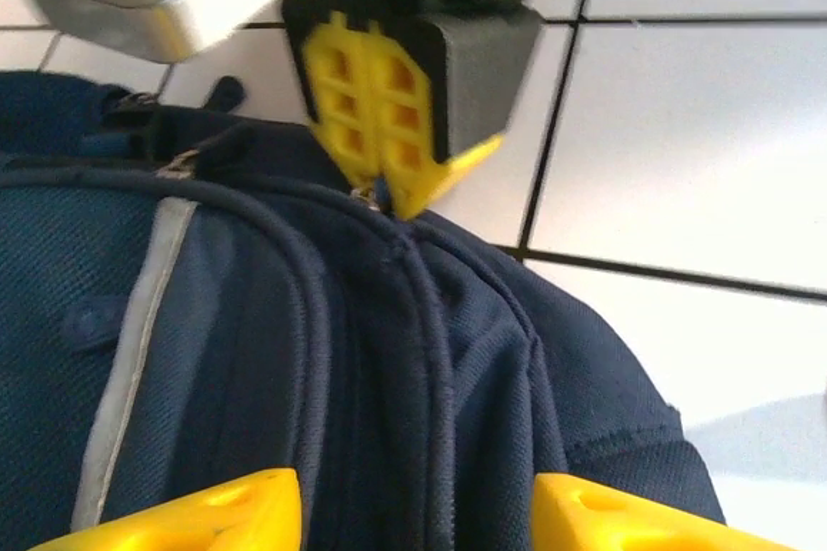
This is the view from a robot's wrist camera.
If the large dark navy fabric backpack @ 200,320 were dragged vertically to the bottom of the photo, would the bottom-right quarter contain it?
no
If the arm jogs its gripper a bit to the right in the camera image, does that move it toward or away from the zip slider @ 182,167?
away from
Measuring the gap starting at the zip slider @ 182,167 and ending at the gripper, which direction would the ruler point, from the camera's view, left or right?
right
